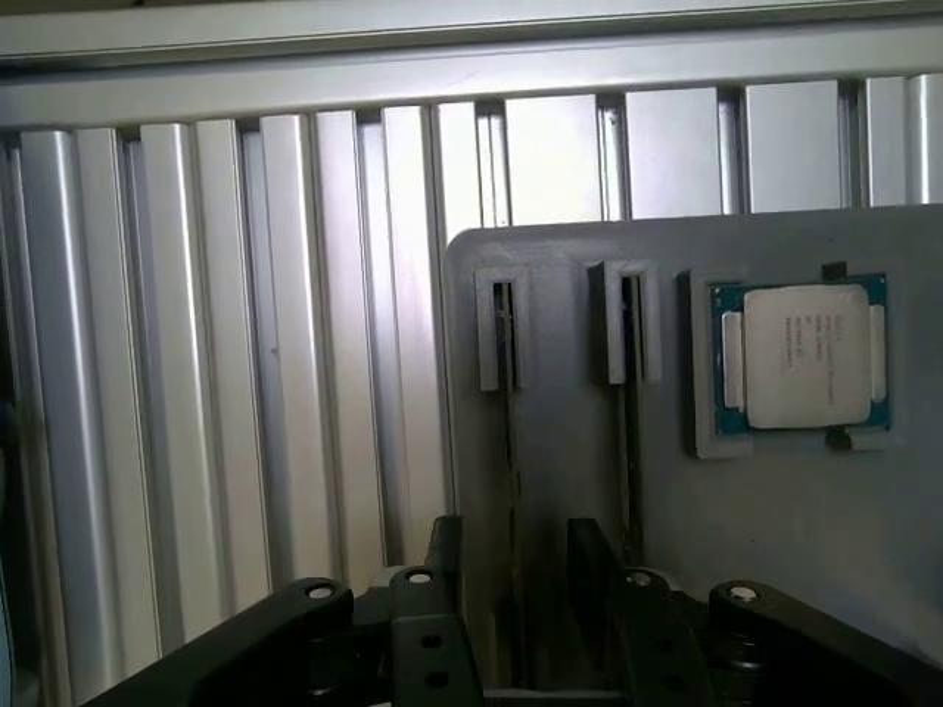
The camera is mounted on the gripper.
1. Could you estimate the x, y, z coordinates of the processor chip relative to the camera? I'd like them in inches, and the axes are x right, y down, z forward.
(3.9, -0.1, 6.7)
